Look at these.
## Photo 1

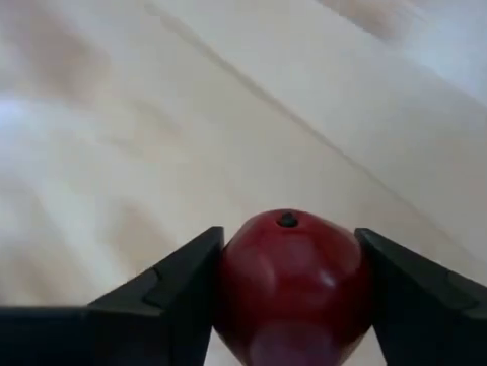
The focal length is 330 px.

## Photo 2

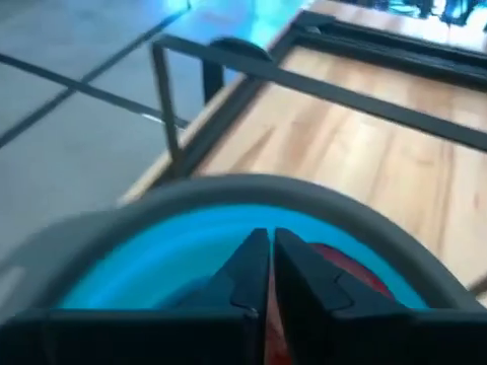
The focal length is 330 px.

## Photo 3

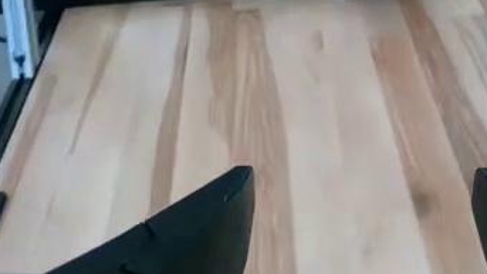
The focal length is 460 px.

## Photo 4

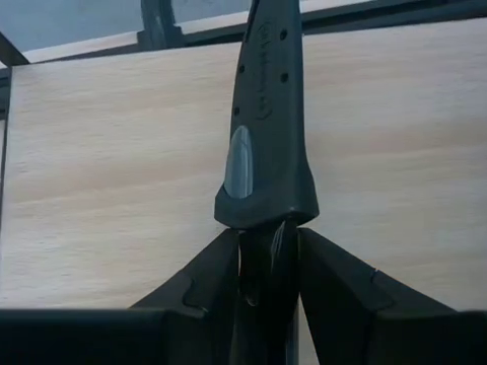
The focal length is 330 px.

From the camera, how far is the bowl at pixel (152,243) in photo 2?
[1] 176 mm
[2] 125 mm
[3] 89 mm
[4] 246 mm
1
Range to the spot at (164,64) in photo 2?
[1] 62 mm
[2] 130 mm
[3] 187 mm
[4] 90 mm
3
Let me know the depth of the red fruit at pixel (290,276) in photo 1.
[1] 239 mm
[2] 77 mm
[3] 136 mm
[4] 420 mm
2
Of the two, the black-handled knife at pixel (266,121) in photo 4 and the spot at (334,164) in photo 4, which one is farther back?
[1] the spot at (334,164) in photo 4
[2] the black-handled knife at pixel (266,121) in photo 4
1
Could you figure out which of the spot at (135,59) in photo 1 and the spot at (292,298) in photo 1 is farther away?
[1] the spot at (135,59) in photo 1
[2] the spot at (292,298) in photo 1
1
